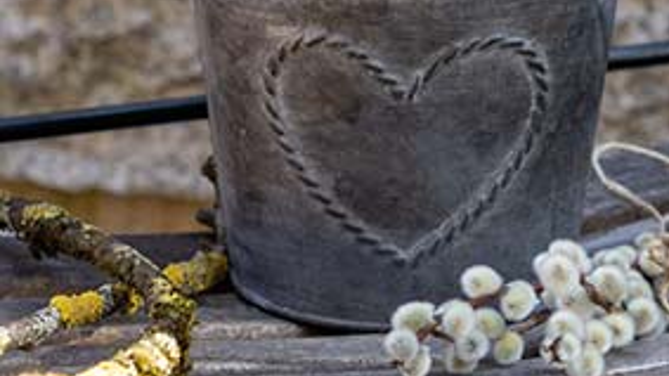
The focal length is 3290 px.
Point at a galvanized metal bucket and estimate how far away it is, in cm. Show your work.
Position in the image: (398, 119)
Edges: (218, 171), (606, 57)
Size in pixels = √((606 - 218)² + (171 - 57)²) = 404 px
True size ≈ 13.6 cm
Depth = focal length × true size / size in pixels = 3290 × 13.6 / 404 = 110.8 cm
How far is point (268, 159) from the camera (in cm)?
111.7
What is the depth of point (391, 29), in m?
1.08
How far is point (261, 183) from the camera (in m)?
1.12
